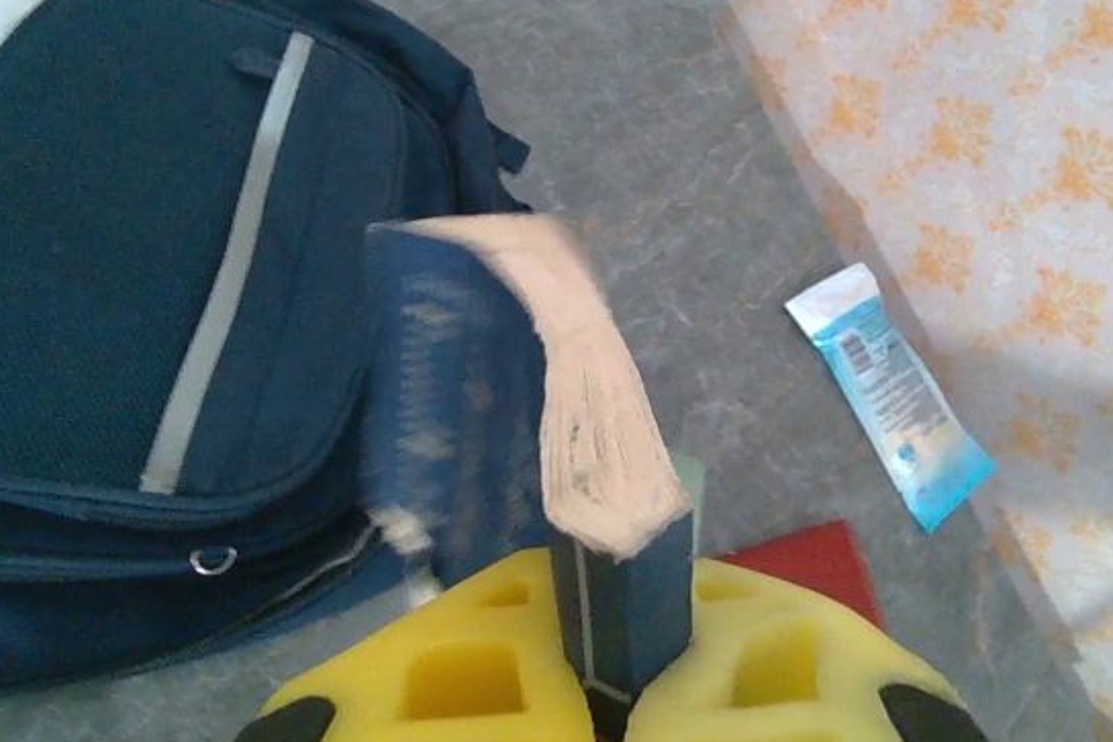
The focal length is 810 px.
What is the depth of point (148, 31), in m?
0.352
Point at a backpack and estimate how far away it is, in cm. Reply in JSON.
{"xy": [201, 113], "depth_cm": 34.8}
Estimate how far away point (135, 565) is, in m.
0.254
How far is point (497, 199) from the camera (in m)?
0.398
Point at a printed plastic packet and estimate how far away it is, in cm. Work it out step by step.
Pixel: (936, 460)
Edges: (819, 283), (962, 502)
Size in pixels = sqrt((962 - 819)**2 + (502 - 283)**2) = 262 px
Physical size ~ 17.7 cm
Depth = focal length * physical size / size in pixels = 810 * 17.7 / 262 = 54.7 cm
